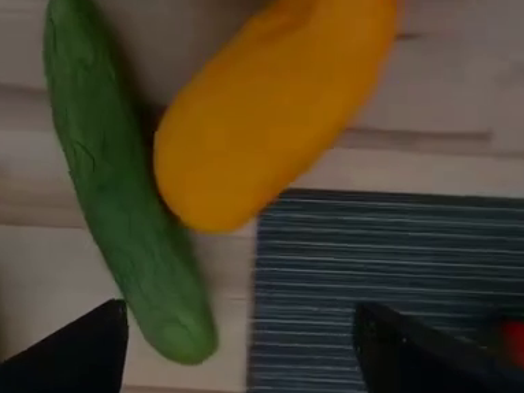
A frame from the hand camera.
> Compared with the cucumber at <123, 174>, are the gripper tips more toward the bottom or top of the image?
Bottom
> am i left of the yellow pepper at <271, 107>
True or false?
True
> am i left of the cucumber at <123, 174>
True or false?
False
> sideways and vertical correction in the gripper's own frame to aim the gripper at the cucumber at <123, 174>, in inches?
Left 1.7 in, up 0.9 in
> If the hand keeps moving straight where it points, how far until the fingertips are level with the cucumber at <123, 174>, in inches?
3.1 in
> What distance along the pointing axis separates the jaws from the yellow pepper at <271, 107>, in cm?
5.8 cm
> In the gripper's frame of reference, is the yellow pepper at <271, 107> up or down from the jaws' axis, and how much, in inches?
Up 1.9 in
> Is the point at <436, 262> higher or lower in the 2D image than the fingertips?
Higher
